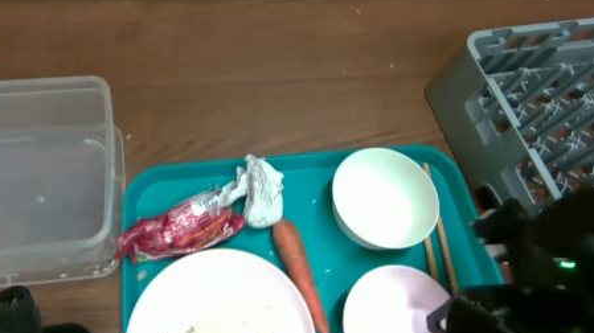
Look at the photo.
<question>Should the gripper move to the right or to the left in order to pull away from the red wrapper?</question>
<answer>right</answer>
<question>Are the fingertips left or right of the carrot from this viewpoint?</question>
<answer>left</answer>
